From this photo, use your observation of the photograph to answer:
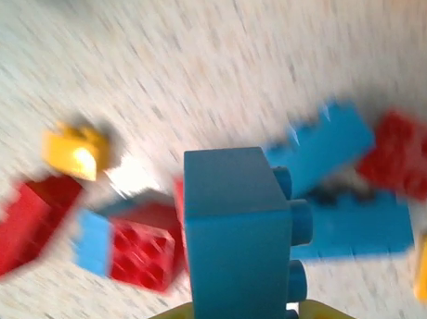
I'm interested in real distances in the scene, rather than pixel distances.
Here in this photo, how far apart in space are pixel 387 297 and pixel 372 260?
2.1 centimetres

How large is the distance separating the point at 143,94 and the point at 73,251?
0.108 metres

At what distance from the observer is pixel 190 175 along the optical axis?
0.079m

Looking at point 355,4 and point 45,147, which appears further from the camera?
point 45,147

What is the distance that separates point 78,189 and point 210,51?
0.354 ft

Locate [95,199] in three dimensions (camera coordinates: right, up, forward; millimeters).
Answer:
(-69, -24, 218)

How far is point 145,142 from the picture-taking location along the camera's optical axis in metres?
0.203

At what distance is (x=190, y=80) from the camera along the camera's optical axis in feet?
0.627

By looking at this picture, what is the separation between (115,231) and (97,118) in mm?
71

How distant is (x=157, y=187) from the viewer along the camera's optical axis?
0.205 meters

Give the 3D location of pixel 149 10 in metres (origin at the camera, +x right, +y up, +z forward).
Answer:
(-0.032, 0.075, 0.193)

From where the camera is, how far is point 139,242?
0.553ft

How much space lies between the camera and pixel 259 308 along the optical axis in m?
0.069

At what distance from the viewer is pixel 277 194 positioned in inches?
2.67

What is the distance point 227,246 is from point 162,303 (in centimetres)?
16.9

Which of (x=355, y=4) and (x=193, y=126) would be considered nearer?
(x=355, y=4)

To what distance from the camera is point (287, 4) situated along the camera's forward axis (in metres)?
0.171

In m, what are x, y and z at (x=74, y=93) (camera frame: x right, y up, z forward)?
(-0.077, 0.037, 0.213)

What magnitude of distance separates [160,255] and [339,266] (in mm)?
90

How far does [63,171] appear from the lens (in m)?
0.217

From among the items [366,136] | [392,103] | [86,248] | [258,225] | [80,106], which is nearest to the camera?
[258,225]

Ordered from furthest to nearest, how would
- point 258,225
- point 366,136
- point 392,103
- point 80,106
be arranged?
point 80,106
point 392,103
point 366,136
point 258,225

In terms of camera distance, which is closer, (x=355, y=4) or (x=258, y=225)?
(x=258, y=225)
